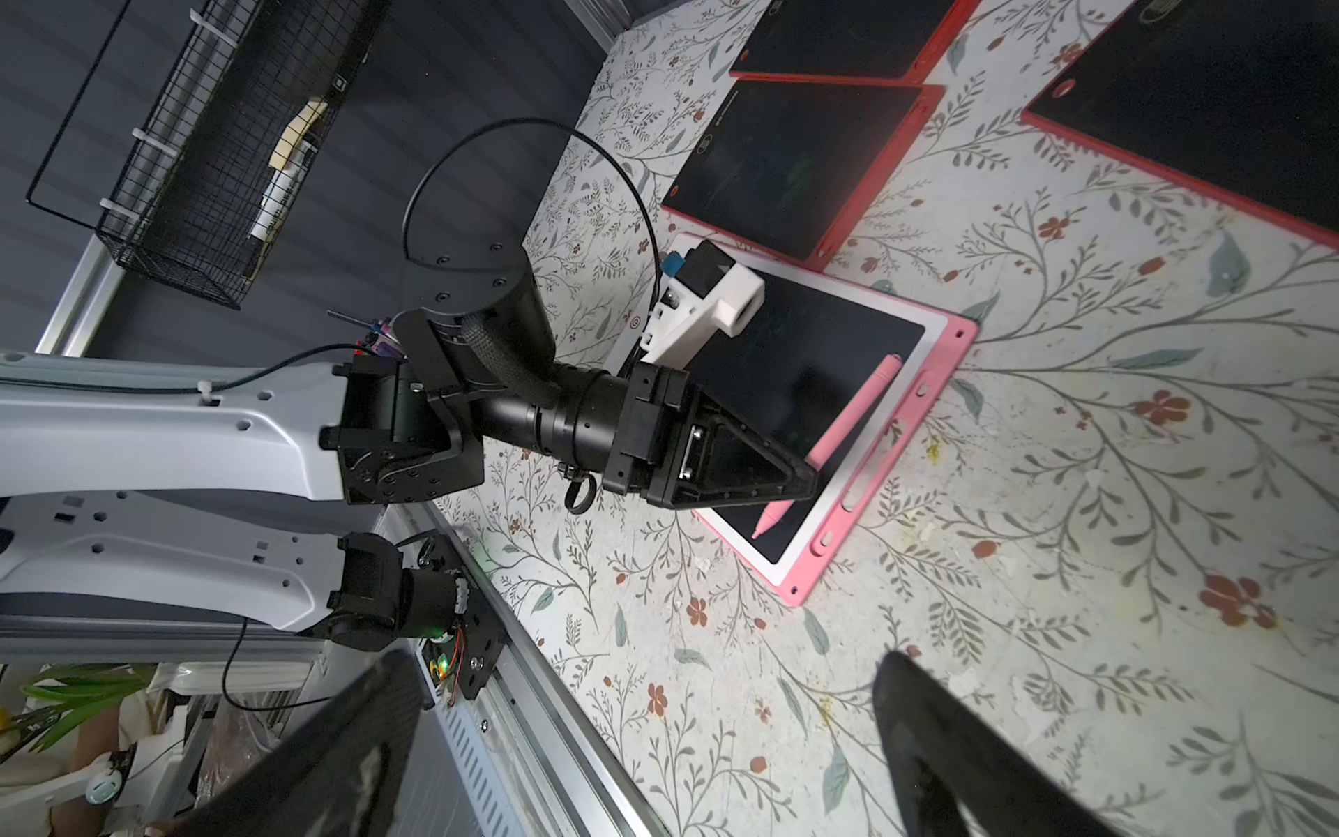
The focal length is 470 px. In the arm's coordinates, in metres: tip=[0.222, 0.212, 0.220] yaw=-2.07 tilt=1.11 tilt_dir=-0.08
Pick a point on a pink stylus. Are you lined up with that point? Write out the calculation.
Pink stylus: pixel (843, 427)
Going straight down, the gripper lands at: (911, 682)
Error right in the picture ≈ -0.002 m
Error up in the picture ≈ 0.122 m
Picture right, in the arm's axes = (cos(yaw), sin(yaw)) = (cos(-2.07), sin(-2.07)) = (-0.479, -0.878)
Picture up, in the arm's axes = (-sin(yaw), cos(yaw)) = (0.878, -0.479)
Move = error right × picture right + error up × picture up = -0.002 × (-0.479, -0.878) + 0.122 × (0.878, -0.479) = (0.108, -0.057) m
Goal = tip + move = (0.222, 0.212) + (0.108, -0.057) = (0.330, 0.155) m
Length of the move = √(0.108² + (-0.057)²) = 0.122 m
Lined up (within 0.02 m)? 0.122 ≥ 0.02, so no
